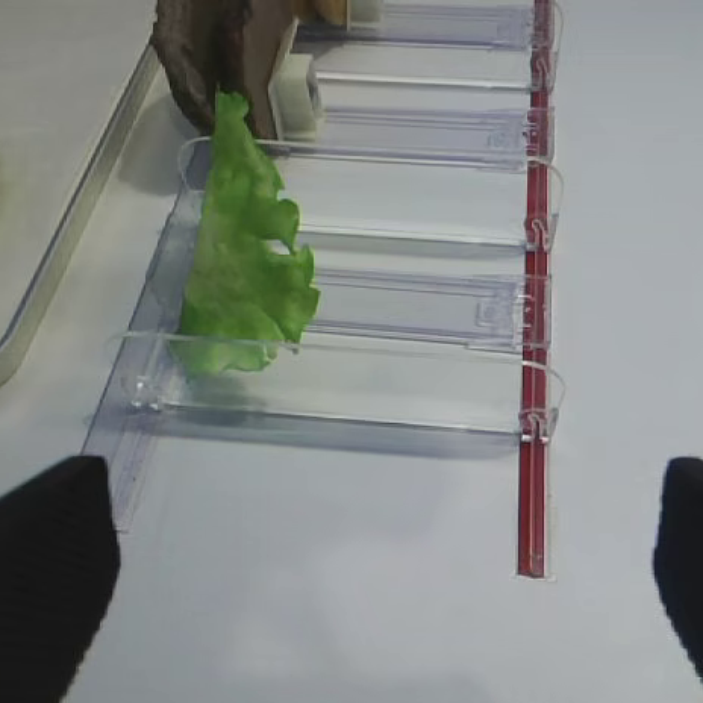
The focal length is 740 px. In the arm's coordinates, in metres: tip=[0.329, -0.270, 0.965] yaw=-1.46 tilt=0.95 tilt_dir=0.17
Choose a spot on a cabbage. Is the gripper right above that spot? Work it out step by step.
Cabbage: at (244, 258)
Spot straight below the gripper: (426, 663)
Offset right in the image ≈ -0.064 m
Offset up in the image ≈ 0.134 m
Image right, in the arm's axes = (cos(yaw), sin(yaw)) = (cos(-1.46), sin(-1.46)) = (0.111, -0.994)
Image up, in the arm's axes = (-sin(yaw), cos(yaw)) = (0.994, 0.111)
Move = offset right × image right + offset up × image up = -0.064 × (0.111, -0.994) + 0.134 × (0.994, 0.111) = (0.126, 0.078) m
Goal = tip + move = (0.329, -0.270) + (0.126, 0.078) = (0.455, -0.192) m
Length of the move = √(0.126² + 0.078²) = 0.148 m
Lined up (within 0.02 m)? 0.148 ≥ 0.02, so no
